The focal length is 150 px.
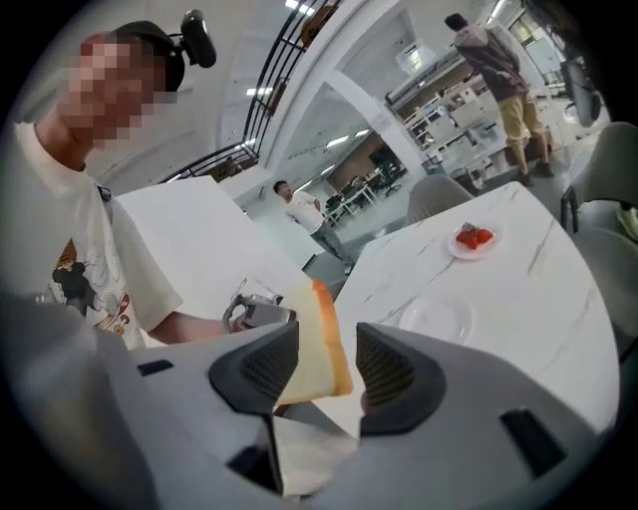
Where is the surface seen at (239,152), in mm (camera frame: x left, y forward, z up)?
(2197, 3262, 2528)

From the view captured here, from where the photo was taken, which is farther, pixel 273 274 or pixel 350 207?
pixel 350 207

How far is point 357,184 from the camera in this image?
5066 mm

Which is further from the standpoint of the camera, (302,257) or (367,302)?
(302,257)

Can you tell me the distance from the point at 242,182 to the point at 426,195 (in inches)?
129.77

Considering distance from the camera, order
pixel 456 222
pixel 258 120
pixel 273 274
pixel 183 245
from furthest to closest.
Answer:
pixel 258 120, pixel 273 274, pixel 183 245, pixel 456 222

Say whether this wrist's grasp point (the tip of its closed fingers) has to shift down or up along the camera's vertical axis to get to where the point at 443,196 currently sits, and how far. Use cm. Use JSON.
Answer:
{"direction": "up", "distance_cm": 33.0}

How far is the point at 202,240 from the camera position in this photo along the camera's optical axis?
2.933ft

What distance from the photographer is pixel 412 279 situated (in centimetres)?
37.8

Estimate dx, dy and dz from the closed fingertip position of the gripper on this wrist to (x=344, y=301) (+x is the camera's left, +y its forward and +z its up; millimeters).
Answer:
(-87, 434, -145)

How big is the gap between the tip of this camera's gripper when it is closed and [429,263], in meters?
0.403

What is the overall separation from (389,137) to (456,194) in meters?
1.537

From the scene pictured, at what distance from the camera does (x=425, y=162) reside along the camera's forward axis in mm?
1512

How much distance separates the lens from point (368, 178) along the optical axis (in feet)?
16.361

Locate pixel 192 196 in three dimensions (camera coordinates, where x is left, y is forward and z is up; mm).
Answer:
(1055, 954, 421)

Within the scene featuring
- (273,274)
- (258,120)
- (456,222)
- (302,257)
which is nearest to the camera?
(456,222)

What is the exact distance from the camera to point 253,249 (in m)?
1.151

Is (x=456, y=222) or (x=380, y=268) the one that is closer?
(x=456, y=222)

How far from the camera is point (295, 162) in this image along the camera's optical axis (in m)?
3.905

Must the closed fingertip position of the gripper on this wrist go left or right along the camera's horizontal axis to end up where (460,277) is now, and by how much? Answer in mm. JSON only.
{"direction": "right", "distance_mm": 315}

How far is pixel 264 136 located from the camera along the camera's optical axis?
2.829 m

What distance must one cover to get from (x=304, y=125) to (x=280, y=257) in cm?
248.0

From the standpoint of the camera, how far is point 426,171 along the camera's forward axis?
1.592 m

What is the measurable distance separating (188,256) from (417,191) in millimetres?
1475

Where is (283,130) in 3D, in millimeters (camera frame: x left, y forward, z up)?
(712, 2256, 2129)

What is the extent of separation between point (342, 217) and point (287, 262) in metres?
4.526

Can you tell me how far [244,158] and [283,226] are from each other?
2.219 m
